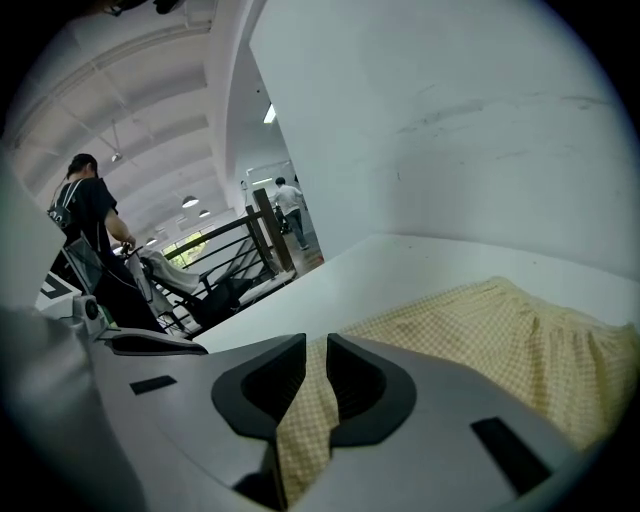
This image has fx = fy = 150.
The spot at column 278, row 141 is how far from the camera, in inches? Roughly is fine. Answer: 125 inches
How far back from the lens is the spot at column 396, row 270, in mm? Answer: 280 millimetres
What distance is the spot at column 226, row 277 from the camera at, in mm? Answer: 1085 millimetres
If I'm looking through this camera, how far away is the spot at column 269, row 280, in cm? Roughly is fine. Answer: 211 centimetres
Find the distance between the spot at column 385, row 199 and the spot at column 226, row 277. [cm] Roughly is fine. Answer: 119 centimetres
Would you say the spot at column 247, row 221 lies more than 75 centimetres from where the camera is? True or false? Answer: true
